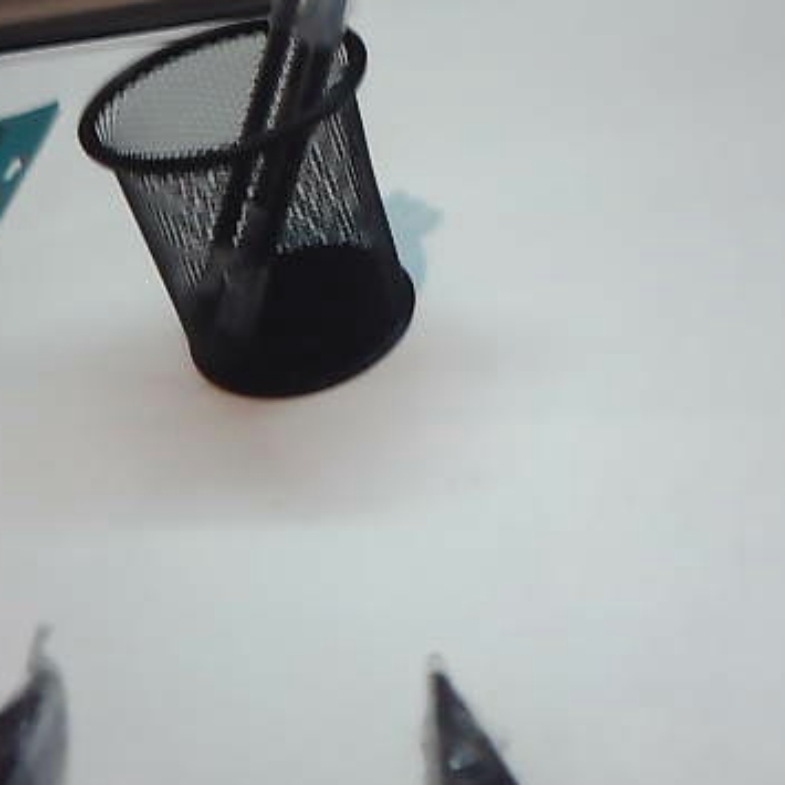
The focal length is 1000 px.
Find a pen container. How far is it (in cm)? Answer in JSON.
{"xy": [323, 290], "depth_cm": 32.1}
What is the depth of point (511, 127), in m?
0.44
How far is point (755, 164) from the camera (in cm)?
37.5
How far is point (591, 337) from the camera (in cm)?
32.4
